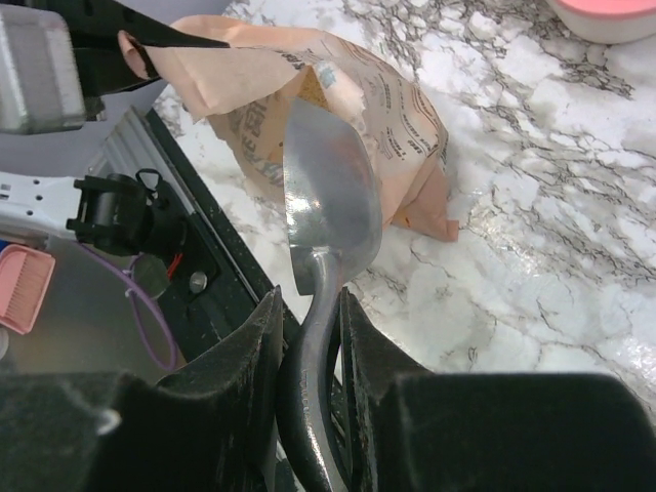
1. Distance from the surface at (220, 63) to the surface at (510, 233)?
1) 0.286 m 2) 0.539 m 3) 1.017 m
1
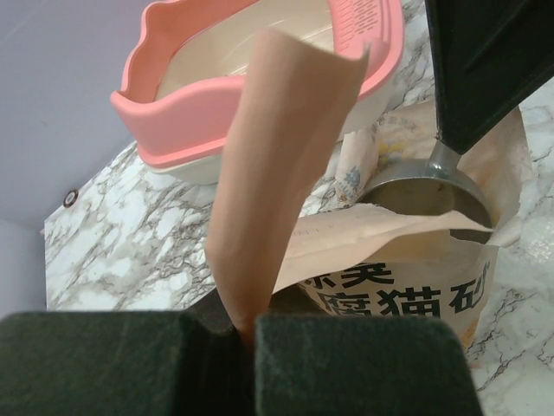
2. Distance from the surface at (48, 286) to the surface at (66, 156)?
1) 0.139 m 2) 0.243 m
2
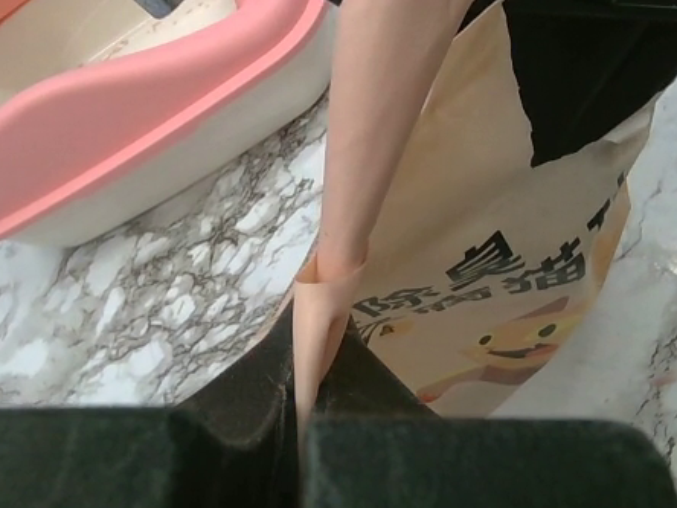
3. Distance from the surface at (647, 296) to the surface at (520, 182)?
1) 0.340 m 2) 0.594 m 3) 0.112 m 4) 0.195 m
4
